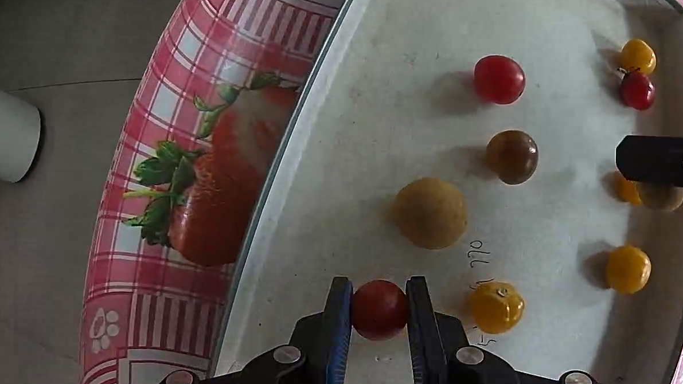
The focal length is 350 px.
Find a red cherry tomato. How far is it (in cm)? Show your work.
Location: (379, 310)
Endpoints: (379, 279), (379, 340)
Apparent size = 340 − 279 = 61 px
Real size ≈ 2.1 cm
Distance = focal length × real size ÷ apparent size = 350 × 2.1 ÷ 61 = 12.0 cm
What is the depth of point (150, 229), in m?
0.118
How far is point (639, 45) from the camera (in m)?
0.157
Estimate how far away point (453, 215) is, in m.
0.126
